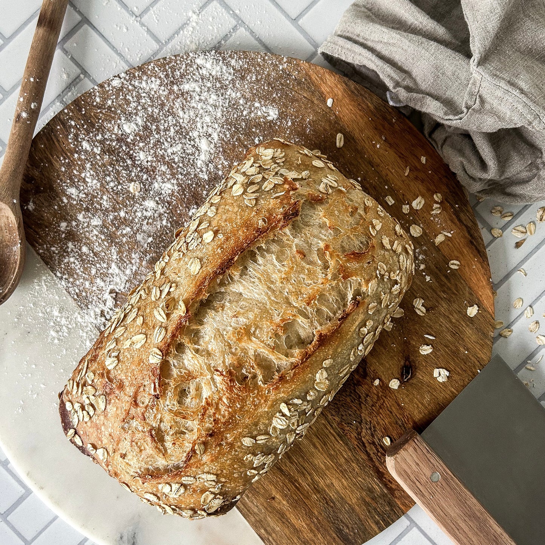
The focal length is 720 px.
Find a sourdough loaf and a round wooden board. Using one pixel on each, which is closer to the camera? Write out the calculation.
Sourdough loaf: pixel (239, 332), depth ≈ 38.5 cm
Round wooden board: pixel (177, 174), depth ≈ 45.9 cm
Comparison: 38.5 < 45.9
Closer to the camera: sourdough loaf
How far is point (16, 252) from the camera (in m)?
0.449
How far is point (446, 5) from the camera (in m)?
0.451
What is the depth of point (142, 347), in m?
0.394
